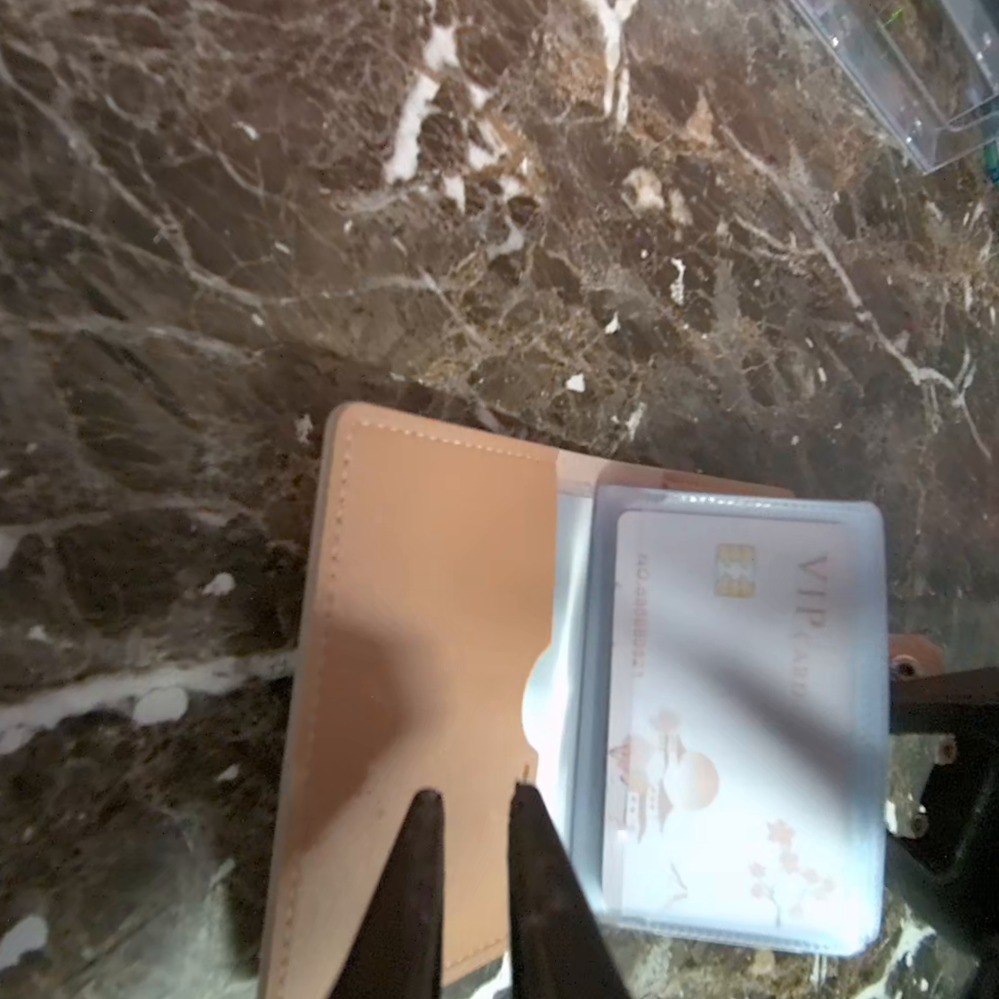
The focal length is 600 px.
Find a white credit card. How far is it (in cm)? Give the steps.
Location: (729, 812)
Edges: (607, 719), (854, 729)
Size in the image = √((854 − 607)² + (729 − 719)²) = 247 px
True size ≈ 5.5 cm
Distance = focal length × true size ÷ size in the image = 600 × 5.5 ÷ 247 = 13.4 cm
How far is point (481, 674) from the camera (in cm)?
12.4
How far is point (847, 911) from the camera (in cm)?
13.1
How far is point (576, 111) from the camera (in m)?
0.16
